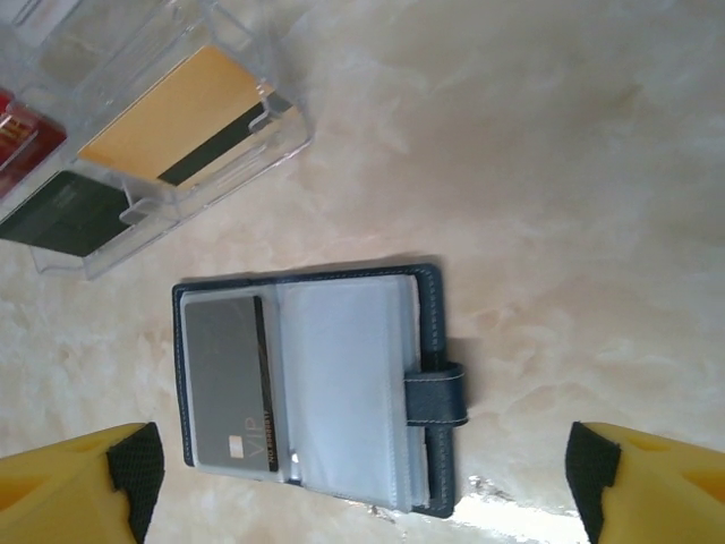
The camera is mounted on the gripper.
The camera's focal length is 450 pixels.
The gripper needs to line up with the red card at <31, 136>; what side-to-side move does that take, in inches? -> Estimate: 6.6 in left.
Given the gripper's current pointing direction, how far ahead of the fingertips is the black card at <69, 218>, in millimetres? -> The black card at <69, 218>: 170 mm.
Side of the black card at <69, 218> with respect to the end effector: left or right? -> Left, I think.
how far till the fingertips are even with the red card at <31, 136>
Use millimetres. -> Still 164 mm.
